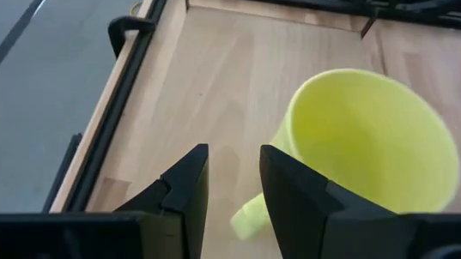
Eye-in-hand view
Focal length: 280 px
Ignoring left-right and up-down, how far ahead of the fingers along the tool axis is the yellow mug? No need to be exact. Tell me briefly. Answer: About 0.05 m, forward only.
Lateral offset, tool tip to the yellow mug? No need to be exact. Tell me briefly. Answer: From here, 0.08 m to the right.
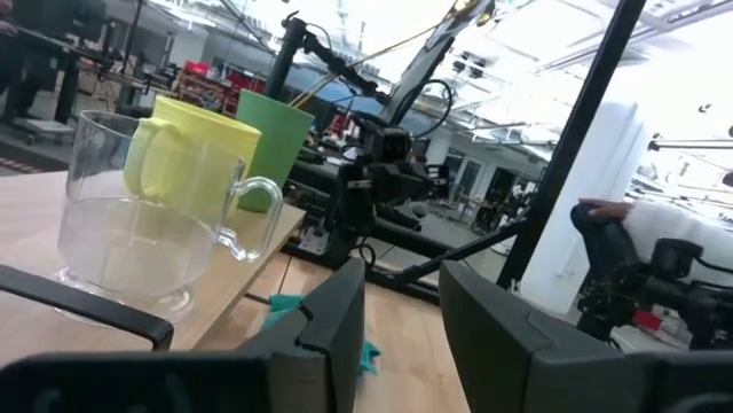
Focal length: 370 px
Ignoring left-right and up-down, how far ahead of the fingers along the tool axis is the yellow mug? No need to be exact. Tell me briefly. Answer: About 0.06 m, forward only.
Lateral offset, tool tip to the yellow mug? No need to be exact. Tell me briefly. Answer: From here, 0.10 m to the left.
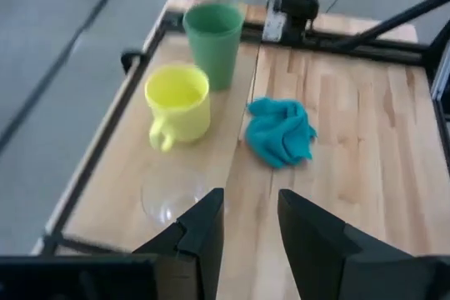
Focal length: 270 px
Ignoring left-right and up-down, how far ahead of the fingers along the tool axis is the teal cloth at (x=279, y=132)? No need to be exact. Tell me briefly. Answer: About 0.42 m, forward only.
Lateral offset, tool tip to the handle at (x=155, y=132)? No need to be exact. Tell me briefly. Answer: From here, 0.10 m to the left.
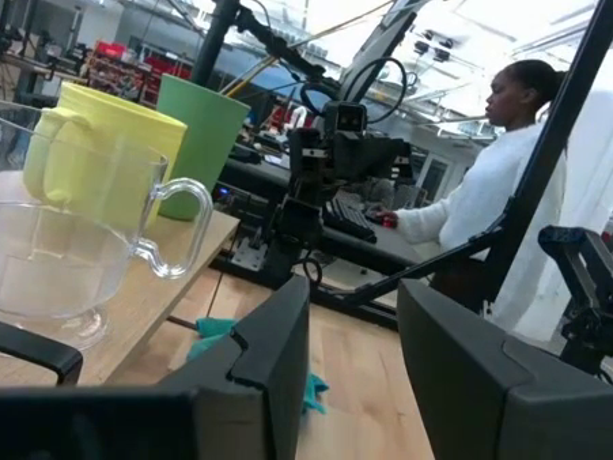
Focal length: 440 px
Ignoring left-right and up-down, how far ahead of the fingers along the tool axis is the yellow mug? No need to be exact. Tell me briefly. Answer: About 0.17 m, forward only.
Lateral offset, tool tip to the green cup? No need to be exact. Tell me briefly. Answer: From here, 0.11 m to the left.
